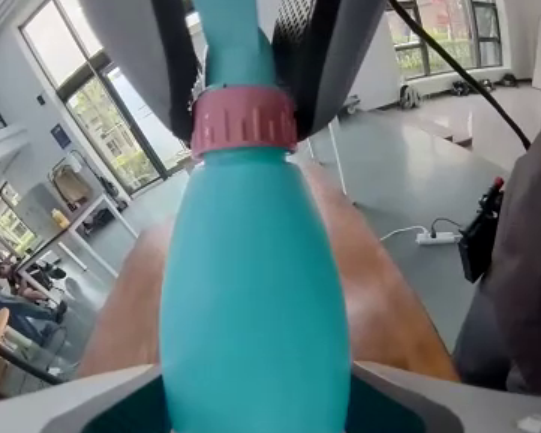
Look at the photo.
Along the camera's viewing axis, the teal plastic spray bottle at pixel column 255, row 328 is 0.062 m out.
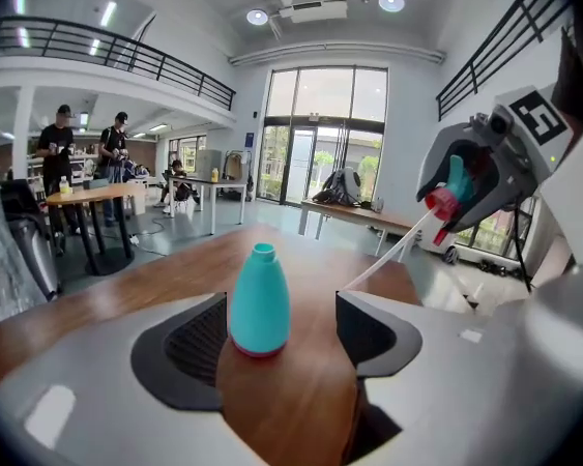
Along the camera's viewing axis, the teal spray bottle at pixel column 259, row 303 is 0.157 m out.
